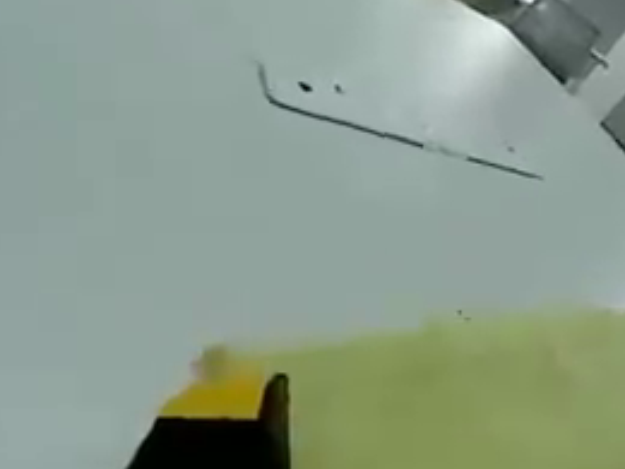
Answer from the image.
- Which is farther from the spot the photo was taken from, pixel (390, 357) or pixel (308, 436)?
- pixel (390, 357)
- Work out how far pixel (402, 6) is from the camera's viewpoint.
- about 64.7 cm
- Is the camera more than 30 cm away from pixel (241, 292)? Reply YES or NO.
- NO
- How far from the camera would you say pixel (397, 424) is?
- about 18.0 cm
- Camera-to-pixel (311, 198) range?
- about 25.8 cm
